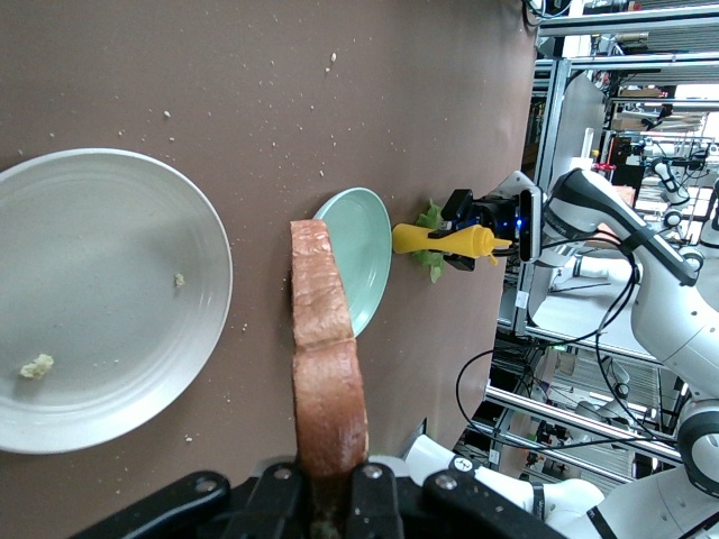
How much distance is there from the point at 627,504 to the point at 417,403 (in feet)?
1.36

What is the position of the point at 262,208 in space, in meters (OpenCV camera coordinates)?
(-0.099, -0.065, 0.425)

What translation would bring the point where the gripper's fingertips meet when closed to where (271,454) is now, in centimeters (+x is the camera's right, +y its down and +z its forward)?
(-10.0, 15.3, 35.5)

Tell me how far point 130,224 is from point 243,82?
15.9 cm

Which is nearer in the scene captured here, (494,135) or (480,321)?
(494,135)

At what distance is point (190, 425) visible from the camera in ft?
1.31

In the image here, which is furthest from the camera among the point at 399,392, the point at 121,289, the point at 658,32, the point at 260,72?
the point at 658,32

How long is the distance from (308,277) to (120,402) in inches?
9.80

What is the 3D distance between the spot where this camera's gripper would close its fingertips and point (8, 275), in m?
0.22

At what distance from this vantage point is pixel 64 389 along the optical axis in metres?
0.29

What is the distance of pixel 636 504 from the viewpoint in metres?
0.70

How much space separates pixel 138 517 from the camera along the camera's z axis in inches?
3.85

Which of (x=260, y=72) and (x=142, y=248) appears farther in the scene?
(x=260, y=72)

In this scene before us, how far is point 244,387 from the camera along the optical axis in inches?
17.85

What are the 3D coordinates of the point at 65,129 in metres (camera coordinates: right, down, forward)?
(-0.183, -0.089, 0.265)

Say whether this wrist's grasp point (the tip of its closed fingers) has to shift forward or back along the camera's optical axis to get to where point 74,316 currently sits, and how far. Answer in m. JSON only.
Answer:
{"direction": "forward", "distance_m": 0.123}

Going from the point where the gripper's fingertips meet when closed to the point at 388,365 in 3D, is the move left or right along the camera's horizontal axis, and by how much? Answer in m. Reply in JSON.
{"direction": "right", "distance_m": 0.054}

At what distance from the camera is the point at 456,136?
841 millimetres

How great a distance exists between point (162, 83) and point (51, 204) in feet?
0.39

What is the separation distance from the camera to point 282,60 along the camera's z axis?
0.41m

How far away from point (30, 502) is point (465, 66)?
2.811 ft

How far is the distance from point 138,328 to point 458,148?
2.329 feet

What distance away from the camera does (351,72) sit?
19.93 inches

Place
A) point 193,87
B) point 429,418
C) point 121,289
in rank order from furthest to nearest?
point 429,418
point 193,87
point 121,289

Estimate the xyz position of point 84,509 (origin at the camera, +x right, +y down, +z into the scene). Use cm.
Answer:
(-21.0, 17.7, 32.5)

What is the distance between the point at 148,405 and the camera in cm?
33.2
